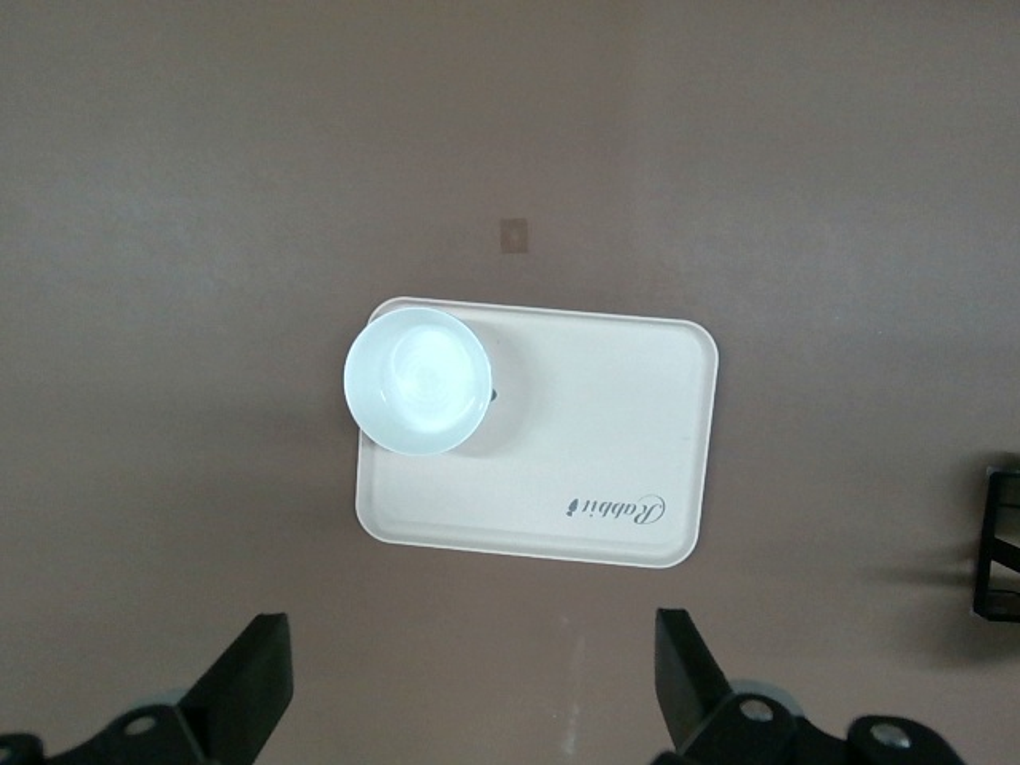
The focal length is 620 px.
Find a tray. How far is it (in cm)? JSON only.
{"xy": [582, 462], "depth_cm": 54.9}
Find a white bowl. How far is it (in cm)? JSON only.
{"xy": [416, 370], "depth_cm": 53.3}
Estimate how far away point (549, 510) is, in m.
0.55
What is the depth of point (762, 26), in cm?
51.1
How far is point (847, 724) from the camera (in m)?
0.56
